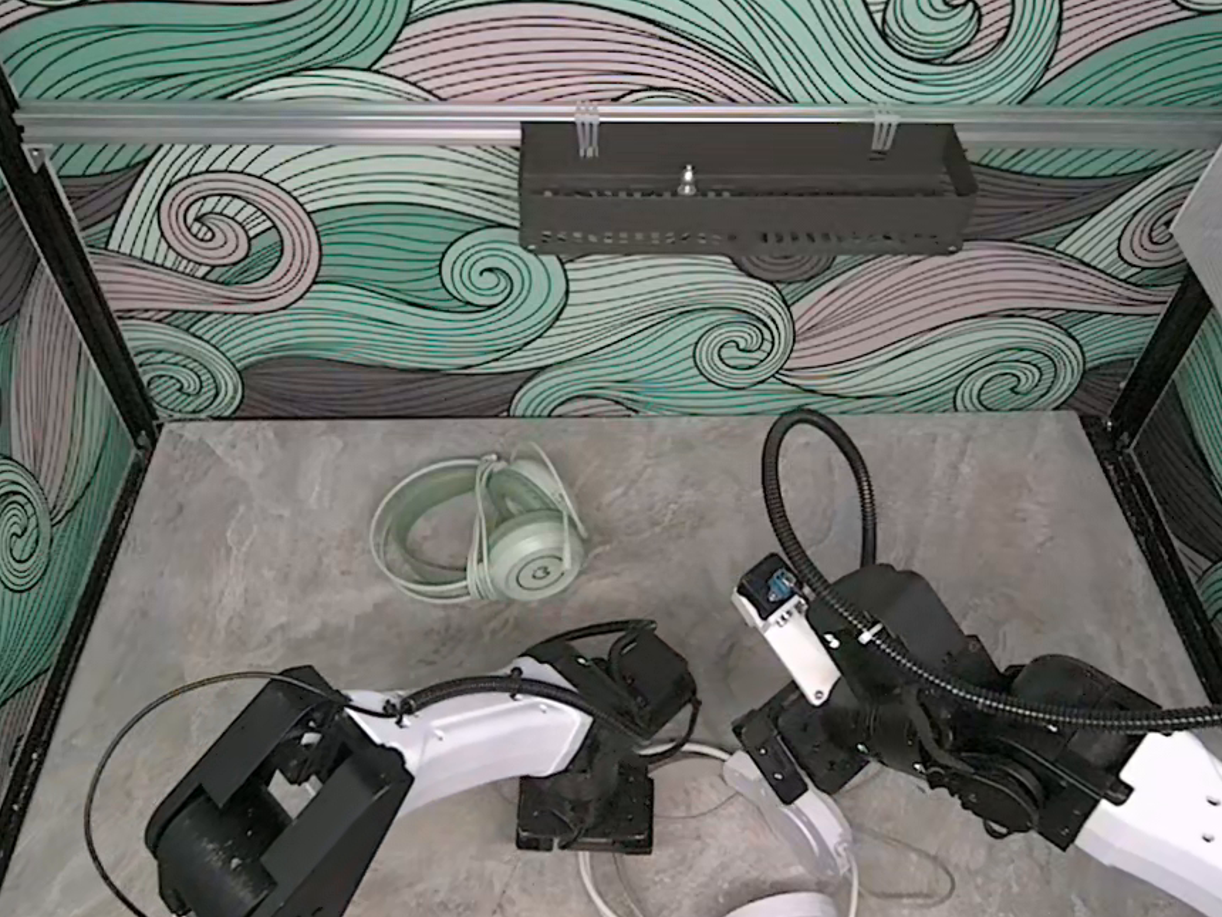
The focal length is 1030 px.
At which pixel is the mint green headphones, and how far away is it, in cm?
(489, 529), 103.6 cm
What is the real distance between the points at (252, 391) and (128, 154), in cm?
32.4
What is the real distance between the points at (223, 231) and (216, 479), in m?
0.281
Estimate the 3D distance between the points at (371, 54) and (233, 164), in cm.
19.0
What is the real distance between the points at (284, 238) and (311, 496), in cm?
28.4
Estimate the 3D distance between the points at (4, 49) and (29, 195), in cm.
13.7
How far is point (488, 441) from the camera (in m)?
1.242
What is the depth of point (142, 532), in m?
1.143
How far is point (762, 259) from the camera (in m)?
1.134
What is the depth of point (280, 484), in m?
1.191
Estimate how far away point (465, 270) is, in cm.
114.4
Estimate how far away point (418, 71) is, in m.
0.967
